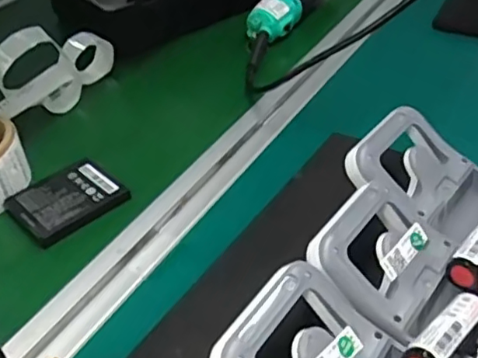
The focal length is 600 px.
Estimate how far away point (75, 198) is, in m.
0.452
